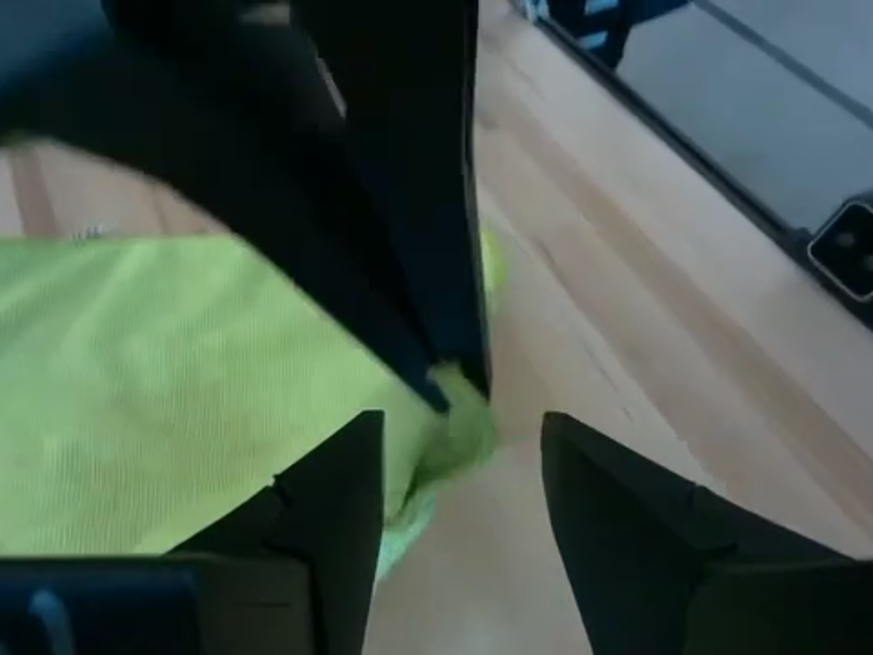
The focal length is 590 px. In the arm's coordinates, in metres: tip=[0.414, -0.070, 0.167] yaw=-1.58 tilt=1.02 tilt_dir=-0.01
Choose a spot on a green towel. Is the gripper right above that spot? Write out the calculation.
Green towel: at (140, 373)
Spot straight below the gripper: (465, 435)
Error right in the image ≈ -0.144 m
Error up in the image ≈ 0.113 m
Image right, in the arm's axes = (cos(yaw), sin(yaw)) = (cos(-1.58), sin(-1.58)) = (-0.009, -1.000)
Image up, in the arm's axes = (-sin(yaw), cos(yaw)) = (1.000, -0.009)
Move = error right * image right + error up * image up = -0.144 * (-0.009, -1.000) + 0.113 * (1.000, -0.009) = (0.114, 0.143) m
Target = tip + move = (0.414, -0.070) + (0.114, 0.143) = (0.528, 0.073) m
Length of the move = sqrt(0.114^2 + 0.143^2) = 0.183 m
Lined up (within 0.02 m)? 0.183 >= 0.02, so no
